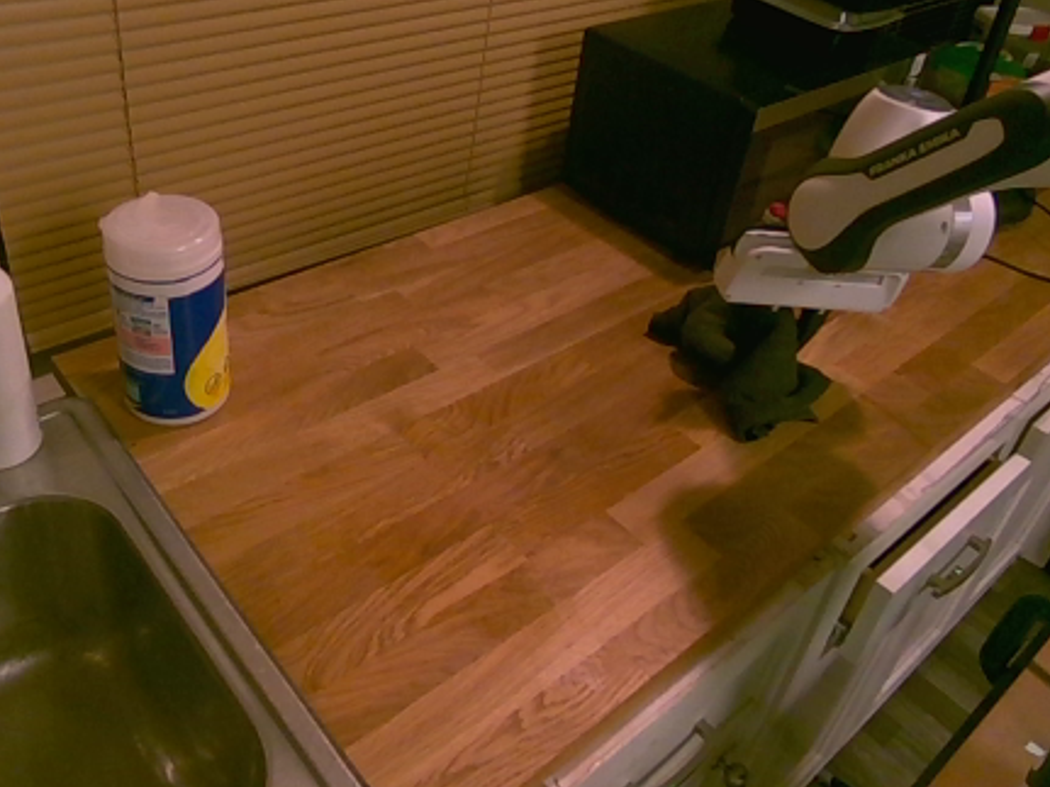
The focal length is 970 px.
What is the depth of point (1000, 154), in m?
0.670
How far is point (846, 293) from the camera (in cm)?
100.8
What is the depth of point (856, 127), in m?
0.887
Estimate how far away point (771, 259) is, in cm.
96.6
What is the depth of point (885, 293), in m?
1.014
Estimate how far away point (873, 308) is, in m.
1.027
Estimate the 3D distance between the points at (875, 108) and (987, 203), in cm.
12.5
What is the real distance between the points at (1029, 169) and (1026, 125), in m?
0.031
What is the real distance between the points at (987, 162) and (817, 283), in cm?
33.0
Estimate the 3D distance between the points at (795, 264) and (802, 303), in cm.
5.9
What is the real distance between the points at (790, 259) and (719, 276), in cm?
7.2
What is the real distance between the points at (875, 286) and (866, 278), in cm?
1.5
